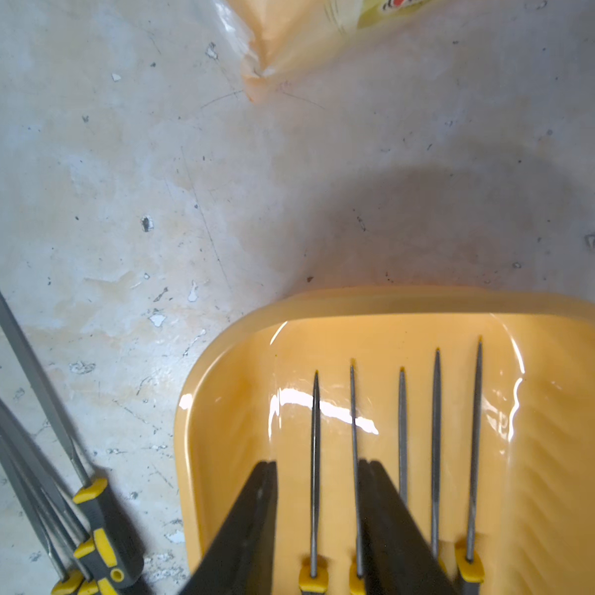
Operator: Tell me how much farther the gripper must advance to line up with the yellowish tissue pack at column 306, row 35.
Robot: ~7.4 centimetres.
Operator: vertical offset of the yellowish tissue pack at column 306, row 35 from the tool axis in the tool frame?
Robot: Up by 11.0 centimetres.
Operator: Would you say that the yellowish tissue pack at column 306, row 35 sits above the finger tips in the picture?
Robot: Yes.
